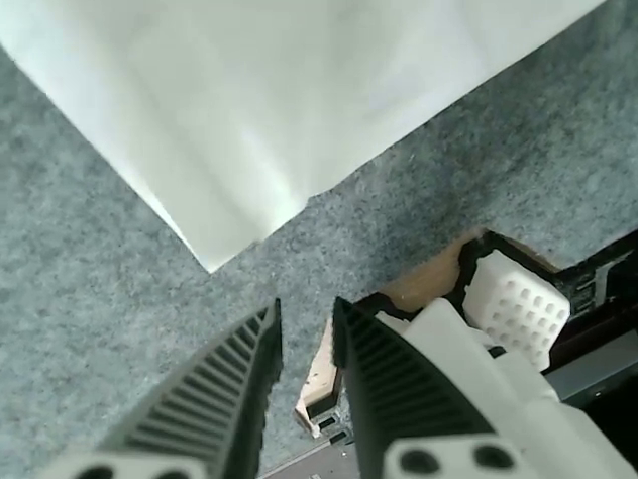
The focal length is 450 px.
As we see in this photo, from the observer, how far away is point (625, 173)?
0.630 ft

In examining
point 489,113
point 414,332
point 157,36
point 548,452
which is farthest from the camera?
point 414,332

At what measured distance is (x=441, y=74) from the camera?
0.455 ft

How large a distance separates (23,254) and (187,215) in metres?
0.05

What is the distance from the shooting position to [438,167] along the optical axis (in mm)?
159

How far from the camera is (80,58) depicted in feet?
0.36

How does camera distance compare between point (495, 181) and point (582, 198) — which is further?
point (582, 198)

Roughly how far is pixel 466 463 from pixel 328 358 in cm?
14.3

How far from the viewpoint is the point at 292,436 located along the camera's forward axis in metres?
0.23

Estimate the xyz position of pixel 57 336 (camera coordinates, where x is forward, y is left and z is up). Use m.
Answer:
(0.153, 0.087, -0.032)

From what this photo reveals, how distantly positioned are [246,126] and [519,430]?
12.3 cm

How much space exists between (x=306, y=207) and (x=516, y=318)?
0.11 meters

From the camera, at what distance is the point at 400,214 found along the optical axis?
164mm

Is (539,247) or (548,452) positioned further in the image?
(539,247)

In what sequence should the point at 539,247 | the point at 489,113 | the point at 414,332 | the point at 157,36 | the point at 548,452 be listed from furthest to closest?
the point at 539,247, the point at 414,332, the point at 489,113, the point at 548,452, the point at 157,36

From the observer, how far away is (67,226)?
0.13m

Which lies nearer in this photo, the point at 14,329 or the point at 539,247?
the point at 14,329

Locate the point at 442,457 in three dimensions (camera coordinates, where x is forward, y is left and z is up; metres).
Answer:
(0.071, -0.019, -0.034)

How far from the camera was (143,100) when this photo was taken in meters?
0.12

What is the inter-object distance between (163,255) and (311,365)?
0.09 m

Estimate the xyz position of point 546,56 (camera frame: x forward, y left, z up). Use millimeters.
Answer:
(149, -74, 60)

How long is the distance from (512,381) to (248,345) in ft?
0.34

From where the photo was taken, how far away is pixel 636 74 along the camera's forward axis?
0.16 metres
